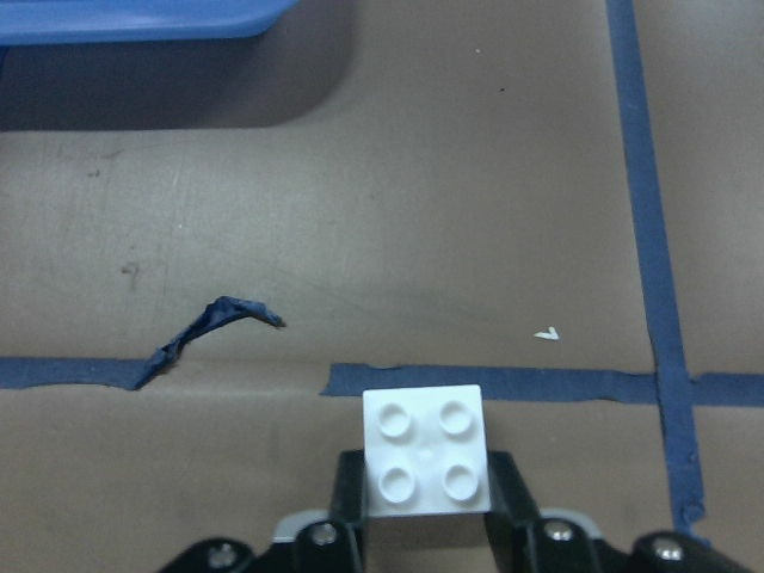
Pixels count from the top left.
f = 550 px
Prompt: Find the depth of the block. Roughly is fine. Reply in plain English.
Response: Close to 0.15 m.

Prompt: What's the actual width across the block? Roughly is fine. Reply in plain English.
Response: Close to 0.03 m.

